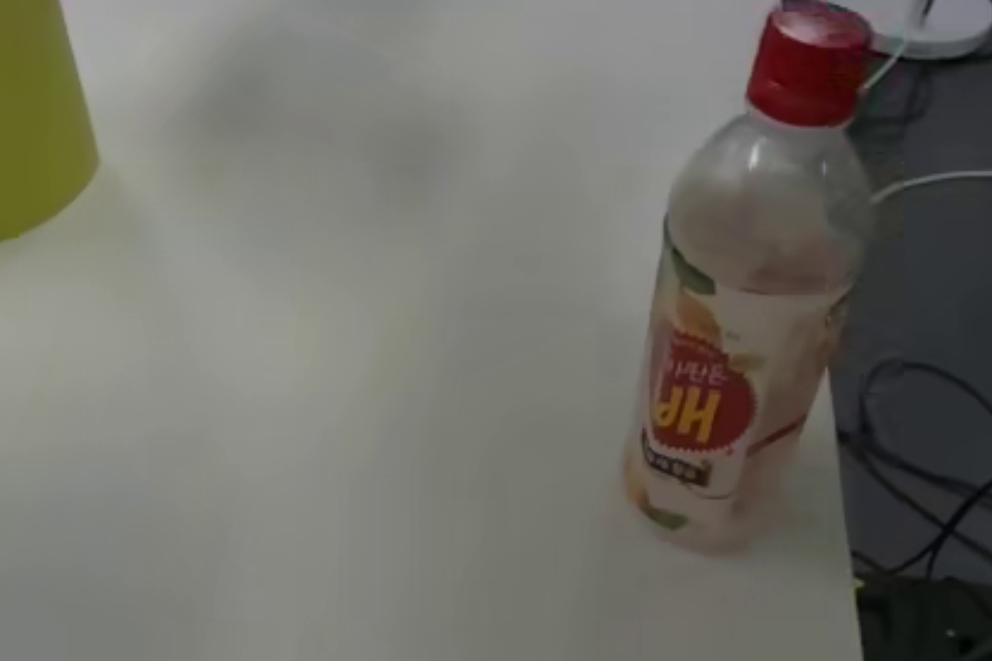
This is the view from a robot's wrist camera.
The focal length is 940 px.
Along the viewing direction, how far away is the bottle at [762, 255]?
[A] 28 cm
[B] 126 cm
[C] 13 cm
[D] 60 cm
[A] 28 cm
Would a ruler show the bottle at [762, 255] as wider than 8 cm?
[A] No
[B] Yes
[A] No
